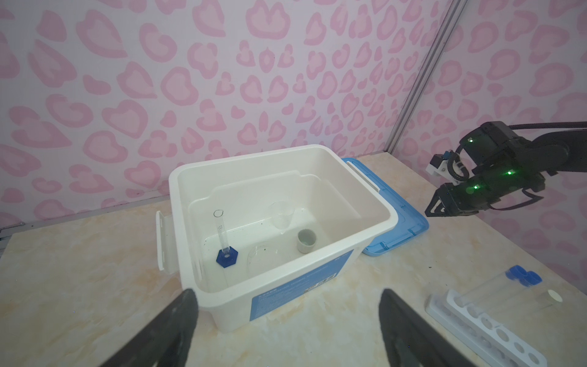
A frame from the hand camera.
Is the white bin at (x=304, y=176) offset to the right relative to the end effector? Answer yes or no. Yes
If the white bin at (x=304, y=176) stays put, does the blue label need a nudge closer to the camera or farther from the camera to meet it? farther
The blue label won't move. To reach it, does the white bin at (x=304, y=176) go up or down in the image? down
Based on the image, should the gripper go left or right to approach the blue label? left
